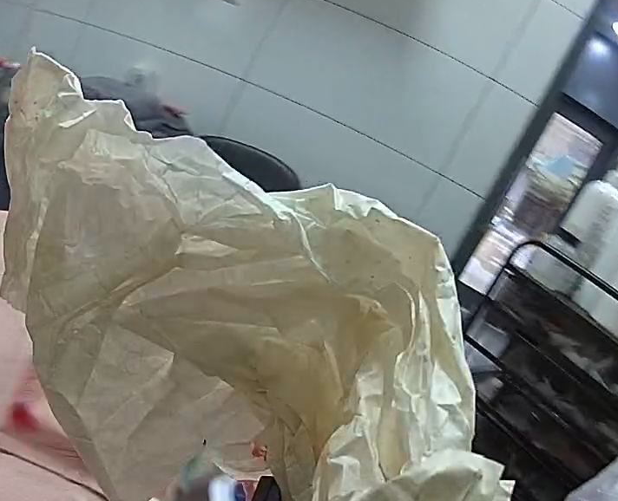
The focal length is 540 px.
* **the surface at [602, 309] vs the surface at [179, 439] closest:** The surface at [179, 439]
* **straight-line distance the surface at [602, 309] to the surface at [288, 10]:** 111 cm
* **the surface at [144, 406] distance to camera:** 11 cm
* **the surface at [338, 206] distance from the surface at [144, 406]:** 6 cm
* **spatial distance the surface at [586, 233] to the surface at [154, 104]:** 103 cm
* **more distant of the surface at [338, 206] / the surface at [154, 104]:** The surface at [154, 104]
* **camera-to-surface at [288, 10] distance:** 138 cm
* **the surface at [586, 233] distance from viewpoint:** 85 cm
